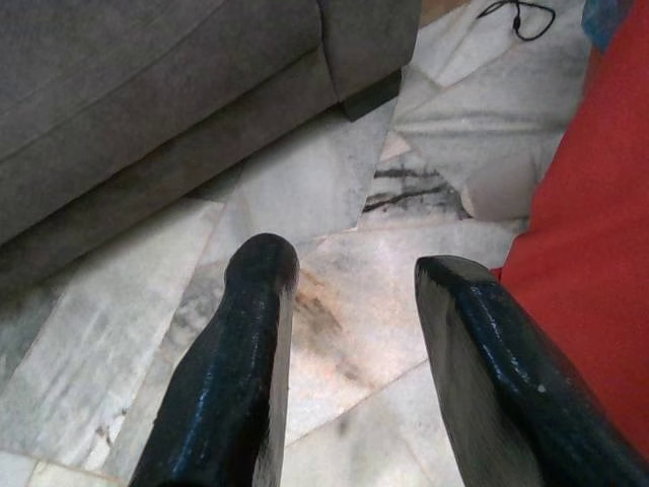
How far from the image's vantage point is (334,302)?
0.674 m

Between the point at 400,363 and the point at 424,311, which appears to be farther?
the point at 400,363

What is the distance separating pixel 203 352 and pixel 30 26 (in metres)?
0.623

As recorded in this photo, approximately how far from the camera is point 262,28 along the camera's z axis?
0.562 m

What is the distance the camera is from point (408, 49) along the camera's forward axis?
2.407ft

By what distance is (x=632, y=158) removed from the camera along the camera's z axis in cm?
31.1

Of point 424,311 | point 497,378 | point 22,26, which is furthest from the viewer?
point 22,26

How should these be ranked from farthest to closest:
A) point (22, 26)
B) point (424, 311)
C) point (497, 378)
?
point (22, 26) > point (424, 311) > point (497, 378)

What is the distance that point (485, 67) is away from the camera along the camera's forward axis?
0.819 m

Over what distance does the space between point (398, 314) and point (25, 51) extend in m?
0.606

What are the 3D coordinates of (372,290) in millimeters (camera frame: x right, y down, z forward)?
(74, 77, 667)

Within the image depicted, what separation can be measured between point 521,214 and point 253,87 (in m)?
0.462

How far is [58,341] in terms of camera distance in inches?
30.97

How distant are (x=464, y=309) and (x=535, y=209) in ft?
1.402

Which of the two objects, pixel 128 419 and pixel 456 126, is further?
pixel 456 126

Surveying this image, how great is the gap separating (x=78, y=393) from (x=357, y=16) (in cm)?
79.2

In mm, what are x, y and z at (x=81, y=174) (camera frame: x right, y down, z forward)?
(-363, -102, 606)

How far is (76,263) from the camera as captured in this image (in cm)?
86.5

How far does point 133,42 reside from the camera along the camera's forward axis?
0.513 m

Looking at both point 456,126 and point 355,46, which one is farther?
point 456,126

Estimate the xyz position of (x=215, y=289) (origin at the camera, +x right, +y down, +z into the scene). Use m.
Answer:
(-0.201, 0.084, 0.743)

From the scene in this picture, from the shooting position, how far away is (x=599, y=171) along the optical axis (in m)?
0.341

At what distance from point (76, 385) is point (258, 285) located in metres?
0.825
